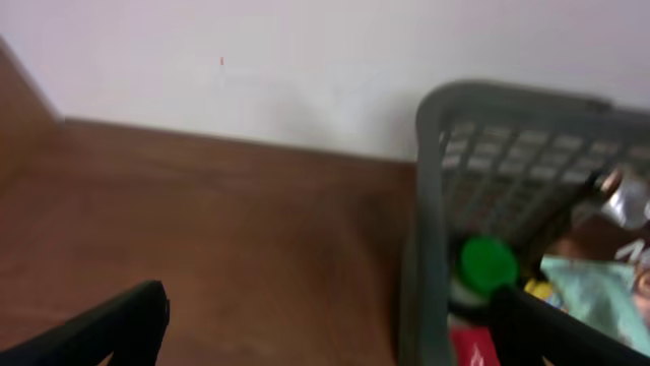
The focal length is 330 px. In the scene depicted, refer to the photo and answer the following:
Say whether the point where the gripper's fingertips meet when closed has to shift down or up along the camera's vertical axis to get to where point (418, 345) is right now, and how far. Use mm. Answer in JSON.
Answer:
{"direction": "down", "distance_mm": 54}

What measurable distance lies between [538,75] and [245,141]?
49.2 centimetres

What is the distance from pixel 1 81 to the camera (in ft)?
1.711

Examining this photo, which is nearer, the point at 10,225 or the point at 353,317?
the point at 353,317

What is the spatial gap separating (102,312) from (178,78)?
0.541 meters

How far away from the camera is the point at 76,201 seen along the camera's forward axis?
0.538 metres

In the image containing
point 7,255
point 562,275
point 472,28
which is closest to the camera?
point 562,275

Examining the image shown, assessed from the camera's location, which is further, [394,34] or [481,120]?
[394,34]

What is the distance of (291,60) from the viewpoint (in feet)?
1.590

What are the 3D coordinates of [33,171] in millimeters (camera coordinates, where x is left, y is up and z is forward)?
(514, 21, 570)

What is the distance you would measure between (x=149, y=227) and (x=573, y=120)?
569 millimetres

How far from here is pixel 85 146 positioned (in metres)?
0.608

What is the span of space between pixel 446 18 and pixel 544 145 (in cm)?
19.8

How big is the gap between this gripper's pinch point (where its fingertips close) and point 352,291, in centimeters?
39.6

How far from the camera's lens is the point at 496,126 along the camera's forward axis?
32.9 cm

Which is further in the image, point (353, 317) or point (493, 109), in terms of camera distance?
point (353, 317)

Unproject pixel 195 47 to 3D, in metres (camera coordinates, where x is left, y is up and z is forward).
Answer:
(0.195, 0.202, 0.486)

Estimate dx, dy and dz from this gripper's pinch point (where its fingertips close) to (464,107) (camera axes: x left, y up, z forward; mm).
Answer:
(-132, 106, 218)

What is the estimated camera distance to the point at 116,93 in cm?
57.8

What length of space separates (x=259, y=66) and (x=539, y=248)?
17.73 inches

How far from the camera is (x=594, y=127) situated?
1.033 ft

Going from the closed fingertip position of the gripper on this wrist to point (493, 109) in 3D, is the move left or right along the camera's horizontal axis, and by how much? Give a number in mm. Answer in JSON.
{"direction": "right", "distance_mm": 160}

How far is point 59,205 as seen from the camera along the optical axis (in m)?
0.532

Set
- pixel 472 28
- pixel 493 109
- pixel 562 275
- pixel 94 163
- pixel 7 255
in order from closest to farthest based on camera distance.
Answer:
pixel 493 109, pixel 562 275, pixel 472 28, pixel 7 255, pixel 94 163

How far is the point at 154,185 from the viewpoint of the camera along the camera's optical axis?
1.851 feet

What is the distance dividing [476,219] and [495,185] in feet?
0.226

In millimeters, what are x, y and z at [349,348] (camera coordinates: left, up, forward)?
(-29, -213, 426)
